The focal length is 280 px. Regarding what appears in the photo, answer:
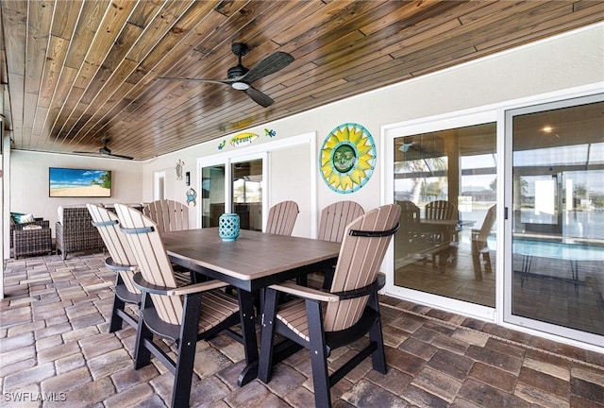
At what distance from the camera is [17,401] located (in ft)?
5.24

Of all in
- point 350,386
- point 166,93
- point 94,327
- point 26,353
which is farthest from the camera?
point 166,93

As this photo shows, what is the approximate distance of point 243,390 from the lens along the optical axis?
5.62ft

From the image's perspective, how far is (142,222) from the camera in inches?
58.8

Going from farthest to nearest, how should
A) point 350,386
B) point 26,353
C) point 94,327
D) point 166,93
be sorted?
point 166,93
point 94,327
point 26,353
point 350,386

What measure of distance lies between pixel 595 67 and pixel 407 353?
8.49 feet

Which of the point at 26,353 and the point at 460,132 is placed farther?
the point at 460,132

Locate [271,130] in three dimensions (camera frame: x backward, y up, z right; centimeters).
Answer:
(-473, 123, -51)

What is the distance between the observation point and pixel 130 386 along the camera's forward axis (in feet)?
5.71

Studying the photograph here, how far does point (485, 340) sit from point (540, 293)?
67 centimetres

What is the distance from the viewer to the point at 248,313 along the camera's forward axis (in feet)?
6.03

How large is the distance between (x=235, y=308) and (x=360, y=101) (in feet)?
9.32

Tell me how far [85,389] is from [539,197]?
3.64 m

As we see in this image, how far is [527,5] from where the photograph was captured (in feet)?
6.00

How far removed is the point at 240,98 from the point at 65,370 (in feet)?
9.93

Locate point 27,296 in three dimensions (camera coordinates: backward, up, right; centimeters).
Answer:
(-329, -108, -321)

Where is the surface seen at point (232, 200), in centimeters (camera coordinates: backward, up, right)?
(-576, 7, -142)

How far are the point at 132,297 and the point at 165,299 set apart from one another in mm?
820

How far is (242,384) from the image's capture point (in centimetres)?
174

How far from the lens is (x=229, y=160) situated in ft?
18.6

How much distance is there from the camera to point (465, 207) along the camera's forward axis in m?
2.84

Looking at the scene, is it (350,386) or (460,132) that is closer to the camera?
(350,386)

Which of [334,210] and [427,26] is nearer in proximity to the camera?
[427,26]
